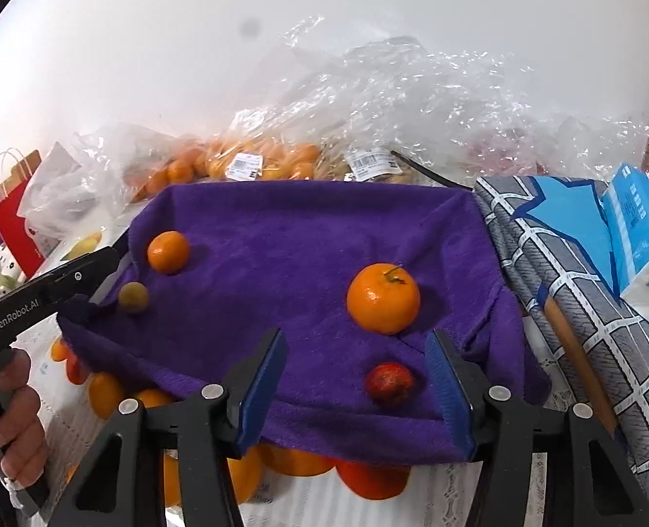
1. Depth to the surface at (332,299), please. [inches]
8.1 inches
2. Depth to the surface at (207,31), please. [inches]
12.8 inches
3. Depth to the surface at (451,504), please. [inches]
4.0 inches
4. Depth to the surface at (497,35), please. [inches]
9.8 inches
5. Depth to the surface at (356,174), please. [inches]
11.6 inches
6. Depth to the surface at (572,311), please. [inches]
4.9 inches
